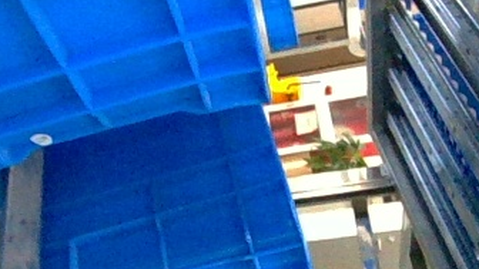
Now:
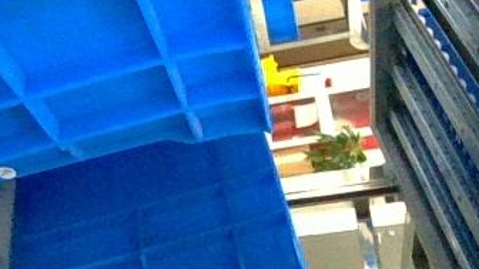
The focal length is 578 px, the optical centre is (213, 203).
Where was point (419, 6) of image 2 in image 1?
[413, 11]
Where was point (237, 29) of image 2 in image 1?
[242, 11]
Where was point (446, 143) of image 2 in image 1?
[440, 142]
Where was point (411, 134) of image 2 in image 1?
[407, 135]
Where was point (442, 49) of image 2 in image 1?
[435, 51]
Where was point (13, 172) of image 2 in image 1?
[49, 139]
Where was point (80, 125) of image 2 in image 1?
[110, 94]
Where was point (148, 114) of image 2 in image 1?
[167, 84]
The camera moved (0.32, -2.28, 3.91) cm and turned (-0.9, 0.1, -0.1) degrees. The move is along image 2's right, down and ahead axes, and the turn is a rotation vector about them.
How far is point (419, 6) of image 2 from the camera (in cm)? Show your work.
Match in image 1: (413, 11)
Lens distortion: small
Corrected for the turn = (413, 11) rotated by (0.9, -0.1, 0.1) degrees = (413, 1)
Shift in x = 413 - 419 = -6 px, too small to triangulate
Depth ≈ 103.3 cm
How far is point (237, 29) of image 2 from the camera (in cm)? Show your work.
Match in image 1: (242, 11)
Lens distortion: small
Corrected for the turn = (242, 11) rotated by (0.9, -0.1, 0.1) degrees = (241, 1)
Shift in y = 1 - 29 = -28 px
Pixels from centre = 1 - 203 = -202 px
Depth = (focal length · move down - pixels from centre · move ahead) / shift = (578 · (-2.28) - (-202) · 3.91) / (-28) = (-1317.84 - (-789.82)) / (-28) = -528.02 / (-28) = 18.9 cm
